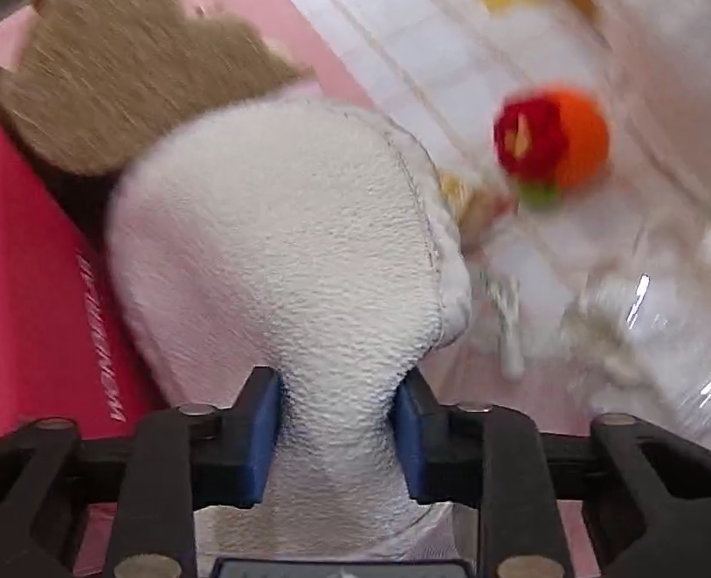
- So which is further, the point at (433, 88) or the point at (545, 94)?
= point at (433, 88)
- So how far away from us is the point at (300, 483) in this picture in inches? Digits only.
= 5.5
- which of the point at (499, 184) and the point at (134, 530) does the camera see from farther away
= point at (499, 184)
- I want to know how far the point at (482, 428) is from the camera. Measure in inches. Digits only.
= 4.0
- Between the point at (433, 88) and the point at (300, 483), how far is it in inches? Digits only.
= 9.2
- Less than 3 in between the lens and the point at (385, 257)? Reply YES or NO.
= NO
